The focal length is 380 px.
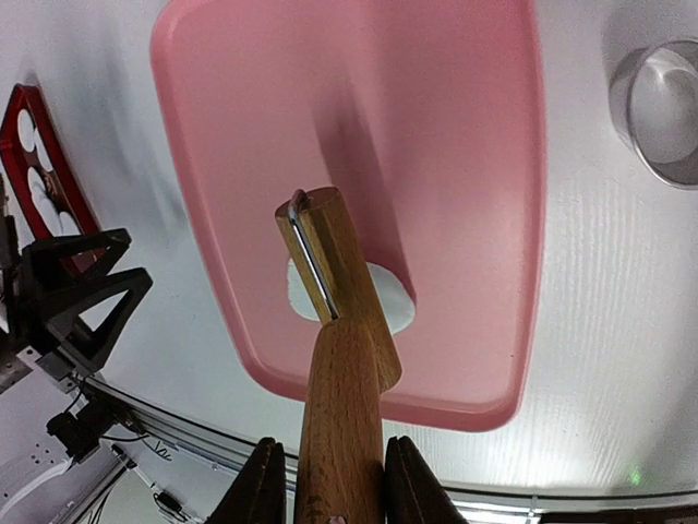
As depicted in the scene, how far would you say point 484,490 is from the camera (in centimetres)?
28.7

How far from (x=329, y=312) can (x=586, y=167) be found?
0.138 m

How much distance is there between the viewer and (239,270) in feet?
0.880

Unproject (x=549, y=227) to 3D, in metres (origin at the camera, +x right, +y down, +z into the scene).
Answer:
(0.104, -0.018, 0.168)

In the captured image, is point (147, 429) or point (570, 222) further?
point (147, 429)

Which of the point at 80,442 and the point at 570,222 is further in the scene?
the point at 80,442

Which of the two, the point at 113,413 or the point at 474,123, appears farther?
the point at 113,413

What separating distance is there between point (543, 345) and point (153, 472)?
0.883 metres

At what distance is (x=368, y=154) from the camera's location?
18.9 centimetres

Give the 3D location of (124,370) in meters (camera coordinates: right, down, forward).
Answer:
(-0.325, 0.162, 0.485)

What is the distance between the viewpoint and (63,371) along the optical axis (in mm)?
196

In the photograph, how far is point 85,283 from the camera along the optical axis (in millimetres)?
202

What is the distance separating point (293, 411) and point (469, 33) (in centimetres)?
32.5

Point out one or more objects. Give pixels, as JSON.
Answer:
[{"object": "ring cutter", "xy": [657, 109]}]

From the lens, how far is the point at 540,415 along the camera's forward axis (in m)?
0.223

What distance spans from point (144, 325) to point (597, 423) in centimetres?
44.0

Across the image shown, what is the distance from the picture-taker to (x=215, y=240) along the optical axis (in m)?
0.265

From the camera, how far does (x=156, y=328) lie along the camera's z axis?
0.369m
